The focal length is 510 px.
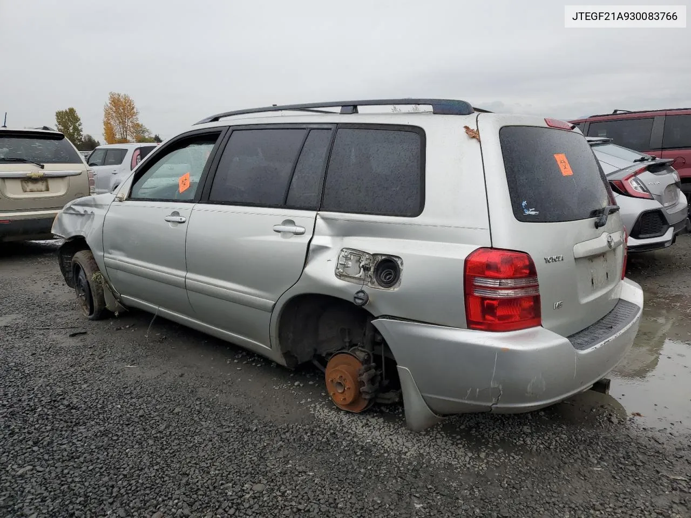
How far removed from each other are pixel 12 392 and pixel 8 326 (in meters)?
1.52

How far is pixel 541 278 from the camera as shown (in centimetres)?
224

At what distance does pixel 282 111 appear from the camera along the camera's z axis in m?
3.36

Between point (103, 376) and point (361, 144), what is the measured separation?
232cm

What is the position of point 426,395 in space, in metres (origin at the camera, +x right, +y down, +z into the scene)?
(0.38, 0.65, 2.44)

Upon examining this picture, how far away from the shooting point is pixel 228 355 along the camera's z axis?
380 cm

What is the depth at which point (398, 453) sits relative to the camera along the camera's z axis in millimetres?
2555

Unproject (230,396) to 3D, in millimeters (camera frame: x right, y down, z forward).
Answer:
(-705, 848, 3162)

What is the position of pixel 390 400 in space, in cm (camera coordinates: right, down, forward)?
(25, 78, 281)

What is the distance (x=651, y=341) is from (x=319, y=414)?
9.03 ft

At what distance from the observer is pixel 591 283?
8.45 feet

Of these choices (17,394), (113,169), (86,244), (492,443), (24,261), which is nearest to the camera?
(492,443)

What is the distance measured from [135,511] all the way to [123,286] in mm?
2339

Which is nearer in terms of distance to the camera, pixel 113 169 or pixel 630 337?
pixel 630 337

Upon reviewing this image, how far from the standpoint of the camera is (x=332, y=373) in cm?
291

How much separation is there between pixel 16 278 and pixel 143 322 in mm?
2875

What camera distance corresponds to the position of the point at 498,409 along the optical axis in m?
2.29

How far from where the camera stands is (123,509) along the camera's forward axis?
2172 millimetres

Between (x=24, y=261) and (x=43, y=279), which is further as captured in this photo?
(x=24, y=261)

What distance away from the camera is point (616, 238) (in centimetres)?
288

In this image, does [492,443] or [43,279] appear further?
[43,279]

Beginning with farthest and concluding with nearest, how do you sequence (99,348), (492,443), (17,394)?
(99,348), (17,394), (492,443)

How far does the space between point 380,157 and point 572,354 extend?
132 cm
